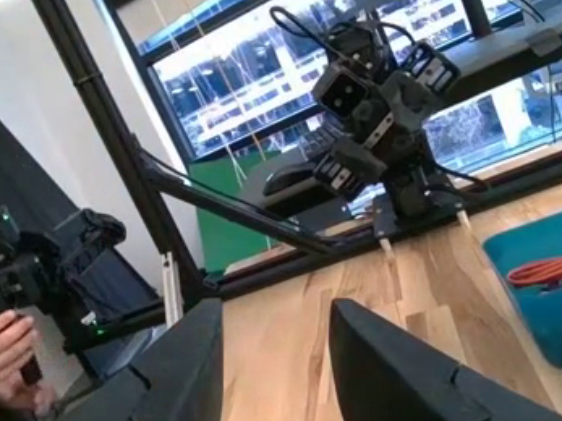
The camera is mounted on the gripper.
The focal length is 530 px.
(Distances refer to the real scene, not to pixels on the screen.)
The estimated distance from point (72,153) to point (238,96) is 3.9 ft.
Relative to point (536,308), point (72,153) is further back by 9.8 ft.
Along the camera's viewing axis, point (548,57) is 3.4 ft out.
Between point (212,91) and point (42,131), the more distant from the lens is point (212,91).
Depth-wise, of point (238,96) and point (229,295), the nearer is point (229,295).
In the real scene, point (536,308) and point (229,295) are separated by 1.7 ft, point to point.
